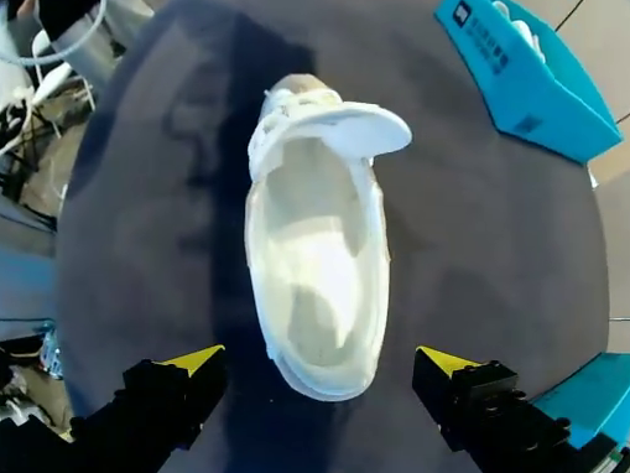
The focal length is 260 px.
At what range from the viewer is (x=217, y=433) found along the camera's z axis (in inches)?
7.79

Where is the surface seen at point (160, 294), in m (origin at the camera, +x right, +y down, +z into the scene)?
(-0.158, 0.056, 0.227)

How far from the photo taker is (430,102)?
11.95 inches

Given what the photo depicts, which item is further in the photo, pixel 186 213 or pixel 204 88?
pixel 204 88

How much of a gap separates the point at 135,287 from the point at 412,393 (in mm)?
313

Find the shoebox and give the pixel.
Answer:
(527, 69)

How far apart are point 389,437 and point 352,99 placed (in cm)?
39.5

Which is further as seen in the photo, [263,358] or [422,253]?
[422,253]

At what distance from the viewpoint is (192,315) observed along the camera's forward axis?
0.738ft

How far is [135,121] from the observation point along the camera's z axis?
273 mm

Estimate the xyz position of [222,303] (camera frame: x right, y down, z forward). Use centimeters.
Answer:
(-8.8, 6.3, 23.0)

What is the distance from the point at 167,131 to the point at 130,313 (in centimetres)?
21.9

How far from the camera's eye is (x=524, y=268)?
10.13 inches

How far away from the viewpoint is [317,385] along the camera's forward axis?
11.4 cm

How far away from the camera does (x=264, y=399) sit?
0.693 ft

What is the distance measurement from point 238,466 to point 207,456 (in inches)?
1.42

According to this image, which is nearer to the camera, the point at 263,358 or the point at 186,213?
the point at 263,358

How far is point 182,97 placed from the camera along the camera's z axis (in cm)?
28.4
